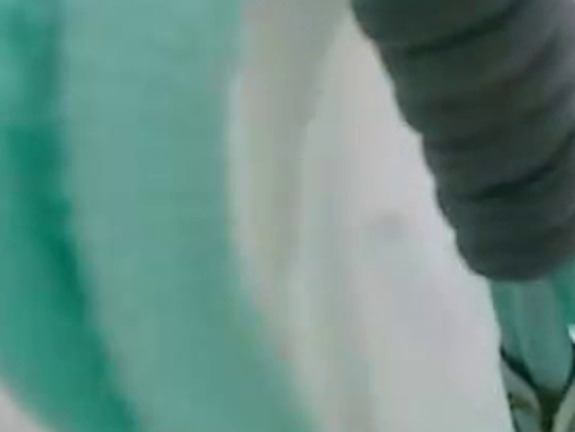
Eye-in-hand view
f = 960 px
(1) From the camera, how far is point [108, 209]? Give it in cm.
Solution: 7.3
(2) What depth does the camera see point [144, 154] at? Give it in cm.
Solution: 7.3
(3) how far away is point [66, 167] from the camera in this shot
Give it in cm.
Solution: 7.2
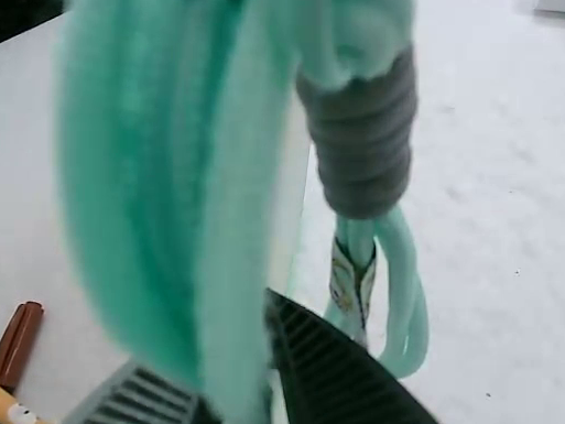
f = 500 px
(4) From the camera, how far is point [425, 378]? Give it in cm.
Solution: 21.1
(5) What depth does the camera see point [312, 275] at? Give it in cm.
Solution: 22.8
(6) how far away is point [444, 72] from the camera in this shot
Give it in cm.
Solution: 26.3
